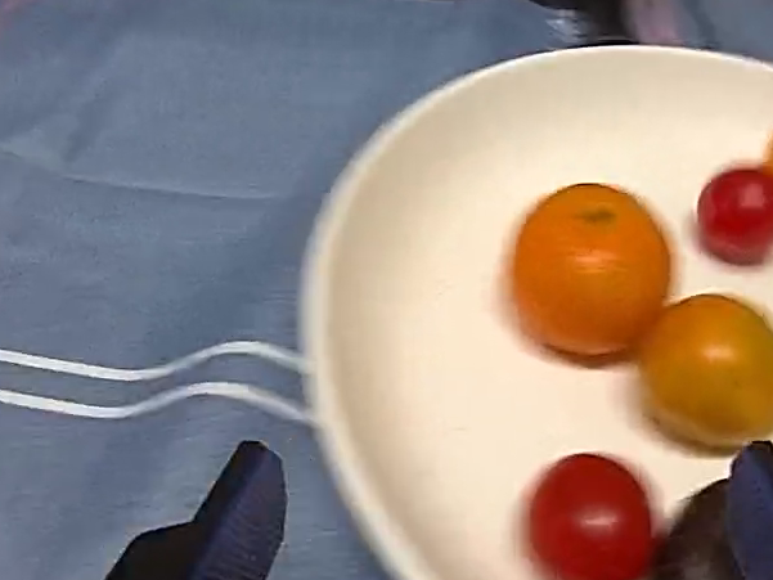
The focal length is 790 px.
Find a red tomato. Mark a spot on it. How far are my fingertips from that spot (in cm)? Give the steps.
Where the fingertips would meet: pixel (503, 463), depth ≈ 13.1 cm
Red tomato: pixel (591, 511), depth ≈ 15.0 cm
Forward = object depth - fingertip depth = 15.0 - 13.1 = 1.9 cm
Right of the fingertips ≈ 1.7 cm
Down from the fingertips ≈ 1.5 cm
Straight-line distance = √(forward² + right² + down²) = √(1.9² + 1.7² + 1.5²) = 3.0 cm
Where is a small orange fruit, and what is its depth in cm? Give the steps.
Location: (591, 266)
Opposite edges: (590, 184), (590, 359)
Span in the image = 359 - 184 = 175 px
True span ≈ 4.5 cm
Depth = focal length × true span / span in the image = 790 × 4.5 / 175 = 20.3 cm
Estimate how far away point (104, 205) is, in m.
0.240
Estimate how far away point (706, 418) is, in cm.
18.0
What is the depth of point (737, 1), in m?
0.411
